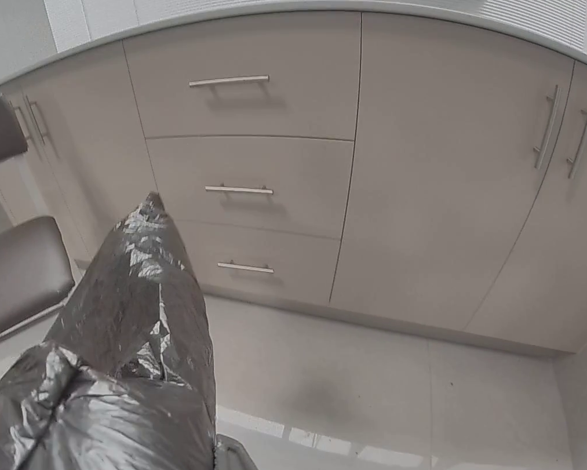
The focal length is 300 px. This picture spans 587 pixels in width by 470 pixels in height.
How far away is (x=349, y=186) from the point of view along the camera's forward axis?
2.025ft

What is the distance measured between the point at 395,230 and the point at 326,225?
0.480ft

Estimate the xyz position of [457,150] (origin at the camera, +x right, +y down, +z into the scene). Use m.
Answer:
(0.298, -0.154, 0.535)

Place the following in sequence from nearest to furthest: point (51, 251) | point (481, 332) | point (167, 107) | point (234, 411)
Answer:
1. point (51, 251)
2. point (167, 107)
3. point (234, 411)
4. point (481, 332)

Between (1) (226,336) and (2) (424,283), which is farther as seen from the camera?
(1) (226,336)

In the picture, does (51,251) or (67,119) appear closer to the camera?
(51,251)

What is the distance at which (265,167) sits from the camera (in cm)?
62.5

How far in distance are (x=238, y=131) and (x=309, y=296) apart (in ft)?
1.49

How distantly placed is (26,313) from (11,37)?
121.8 cm

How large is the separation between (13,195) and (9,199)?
0.153 ft

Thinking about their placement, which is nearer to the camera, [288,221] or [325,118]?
[325,118]

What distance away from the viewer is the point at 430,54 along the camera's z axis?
45.7 cm

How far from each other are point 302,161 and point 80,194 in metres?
0.65

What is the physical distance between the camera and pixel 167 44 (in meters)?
0.50

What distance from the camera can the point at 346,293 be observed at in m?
0.78

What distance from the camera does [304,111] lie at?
0.55 m

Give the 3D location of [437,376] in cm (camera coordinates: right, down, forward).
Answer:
(42.0, 37.0, 78.0)

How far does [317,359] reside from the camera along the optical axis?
0.80 meters

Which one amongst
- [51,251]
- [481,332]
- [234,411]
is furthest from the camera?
[481,332]

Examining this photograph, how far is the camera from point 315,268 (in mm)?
753

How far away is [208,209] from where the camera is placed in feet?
2.33

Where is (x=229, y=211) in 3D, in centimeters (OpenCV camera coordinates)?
(-14.8, -5.6, 70.2)

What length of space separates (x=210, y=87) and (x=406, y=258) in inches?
21.24
